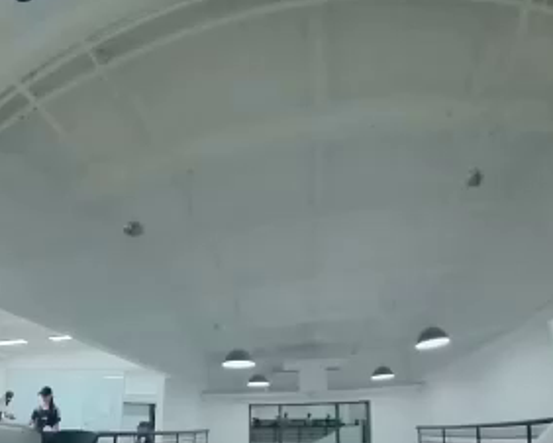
The depth of the surface at [132, 291] is 12.5 feet.
The distance from the camera to the surface at [118, 187] is 9.7 feet.
From where the picture was taken, the surface at [336, 138] is about 10.1 feet away.
The depth of the surface at [395, 114] is 9.6 feet.
The z-distance from the camera to the surface at [206, 161] is 10.0 feet.
Of the surface at [322, 81] and the surface at [375, 271], the camera is farther from the surface at [375, 271].
As the crow flies, the surface at [322, 81] to the surface at [375, 271] is 10.9 feet.
The surface at [118, 187] and the surface at [336, 138] sit about 7.3 feet from each other.
